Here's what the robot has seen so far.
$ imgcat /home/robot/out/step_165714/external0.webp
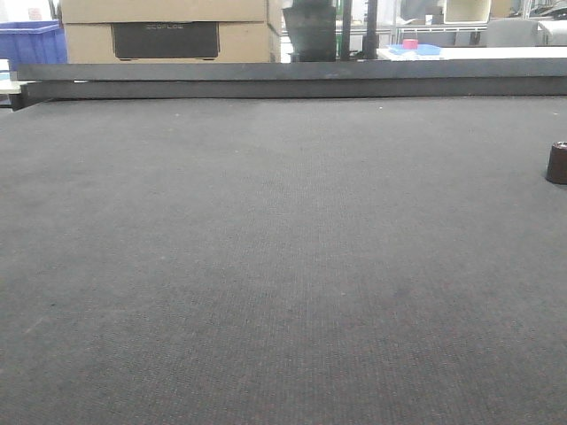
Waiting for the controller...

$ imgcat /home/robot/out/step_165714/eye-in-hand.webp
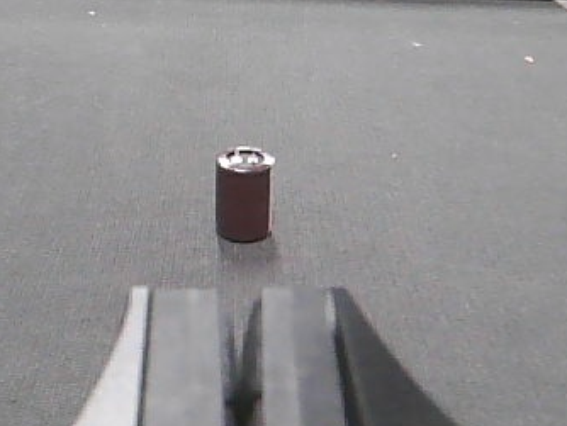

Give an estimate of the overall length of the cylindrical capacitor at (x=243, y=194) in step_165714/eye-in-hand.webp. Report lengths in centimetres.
Looks like 5.0 centimetres.
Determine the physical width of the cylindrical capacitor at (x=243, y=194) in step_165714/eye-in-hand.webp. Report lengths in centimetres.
Around 2.8 centimetres across.
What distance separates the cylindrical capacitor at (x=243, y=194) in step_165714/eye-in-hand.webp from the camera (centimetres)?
Somewhere near 42.7 centimetres.
